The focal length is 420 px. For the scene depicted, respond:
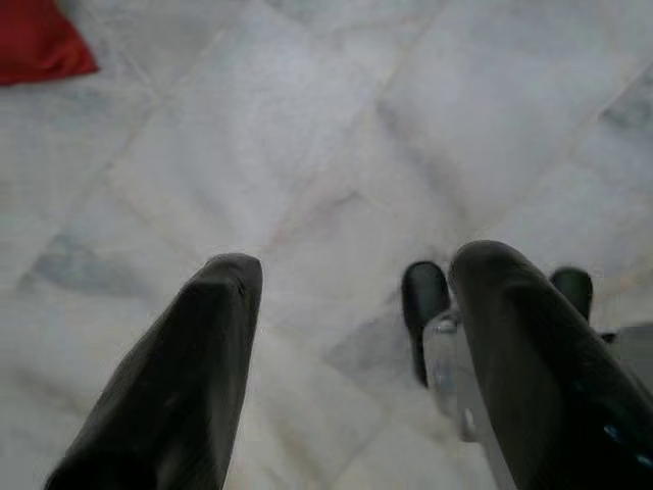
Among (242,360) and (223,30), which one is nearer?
(242,360)

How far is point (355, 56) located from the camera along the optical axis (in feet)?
2.008

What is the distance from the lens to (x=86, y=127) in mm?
634

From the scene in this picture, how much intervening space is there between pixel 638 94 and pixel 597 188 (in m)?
0.149

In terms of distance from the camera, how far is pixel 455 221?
622 millimetres

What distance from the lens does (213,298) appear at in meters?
0.074

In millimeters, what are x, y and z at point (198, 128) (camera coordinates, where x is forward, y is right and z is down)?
(627, -196, -179)

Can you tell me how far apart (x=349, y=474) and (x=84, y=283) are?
1.697 ft

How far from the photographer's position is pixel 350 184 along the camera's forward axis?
62.4 cm

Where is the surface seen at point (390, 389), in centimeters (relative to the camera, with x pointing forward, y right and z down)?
(63.9, 9.8, 22.5)

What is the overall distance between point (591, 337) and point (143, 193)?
66.5 centimetres

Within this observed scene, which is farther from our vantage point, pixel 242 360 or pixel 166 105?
pixel 166 105

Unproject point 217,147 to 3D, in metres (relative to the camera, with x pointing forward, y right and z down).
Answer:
(0.627, -0.167, -0.149)

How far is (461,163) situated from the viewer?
0.615 m

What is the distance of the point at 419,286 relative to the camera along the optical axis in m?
0.604

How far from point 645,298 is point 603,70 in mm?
347

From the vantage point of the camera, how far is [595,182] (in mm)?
608

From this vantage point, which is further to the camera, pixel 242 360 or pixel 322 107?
pixel 322 107

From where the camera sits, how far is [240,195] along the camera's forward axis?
2.070ft

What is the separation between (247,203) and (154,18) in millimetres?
314

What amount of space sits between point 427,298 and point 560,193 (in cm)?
25.8
